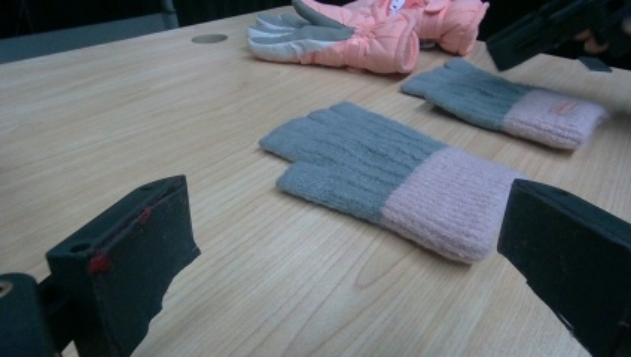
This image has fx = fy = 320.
camera depth of the spot at pixel <362, 277> - 15 centimetres
measured depth of the spot at pixel <523, 325> - 13 centimetres
distance from camera to the spot at pixel <18, 76> - 34 centimetres
